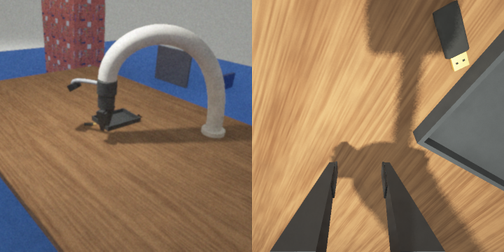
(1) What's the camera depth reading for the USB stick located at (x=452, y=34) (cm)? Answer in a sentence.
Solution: It's 14.7 centimeters away.
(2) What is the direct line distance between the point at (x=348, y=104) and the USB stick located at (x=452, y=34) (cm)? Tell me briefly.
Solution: approx 9.9 centimeters
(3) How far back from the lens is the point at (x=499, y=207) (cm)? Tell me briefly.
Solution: Around 26.8 centimeters.
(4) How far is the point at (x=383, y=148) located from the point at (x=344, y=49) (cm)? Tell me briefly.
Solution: ~10.6 centimeters
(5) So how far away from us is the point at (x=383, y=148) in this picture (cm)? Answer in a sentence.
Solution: That's 20.8 centimeters.
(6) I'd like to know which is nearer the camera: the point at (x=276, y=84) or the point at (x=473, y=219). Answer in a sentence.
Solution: The point at (x=276, y=84) is nearer.
